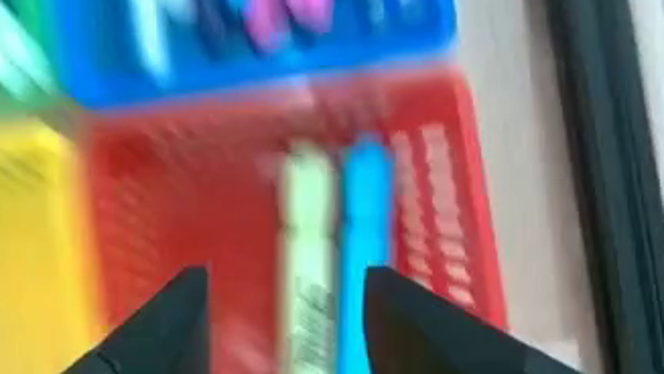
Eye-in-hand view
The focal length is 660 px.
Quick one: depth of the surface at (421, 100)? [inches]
8 in or so.

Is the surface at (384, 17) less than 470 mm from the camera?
yep

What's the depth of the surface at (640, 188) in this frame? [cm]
26 cm from the camera.

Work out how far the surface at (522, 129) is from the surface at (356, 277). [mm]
About 85 mm apart.

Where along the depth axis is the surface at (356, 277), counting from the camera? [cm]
Roughly 23 cm.

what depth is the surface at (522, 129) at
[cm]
Close to 26 cm.

